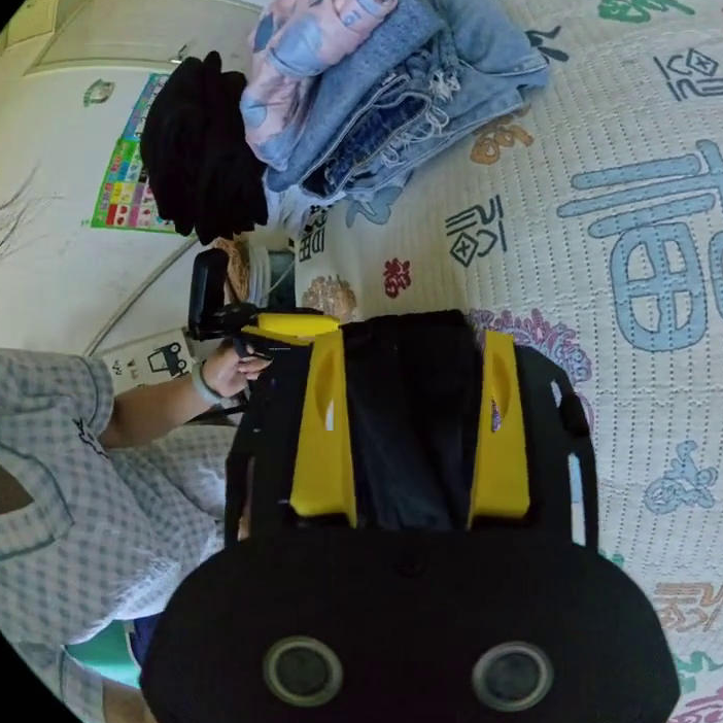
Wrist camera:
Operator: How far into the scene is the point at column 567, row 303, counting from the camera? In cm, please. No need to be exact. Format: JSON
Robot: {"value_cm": 17}
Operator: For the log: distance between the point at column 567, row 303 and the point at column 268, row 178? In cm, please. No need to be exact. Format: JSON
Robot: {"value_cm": 34}
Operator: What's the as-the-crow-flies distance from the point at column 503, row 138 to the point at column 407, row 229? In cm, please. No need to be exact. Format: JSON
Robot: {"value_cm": 14}
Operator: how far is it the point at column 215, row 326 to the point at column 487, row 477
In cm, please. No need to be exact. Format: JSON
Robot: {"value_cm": 34}
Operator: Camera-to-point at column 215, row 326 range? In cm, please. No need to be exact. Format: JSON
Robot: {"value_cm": 33}
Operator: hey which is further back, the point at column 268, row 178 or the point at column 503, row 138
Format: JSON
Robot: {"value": "point at column 268, row 178"}
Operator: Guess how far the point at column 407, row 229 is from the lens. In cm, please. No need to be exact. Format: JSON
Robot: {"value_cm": 29}
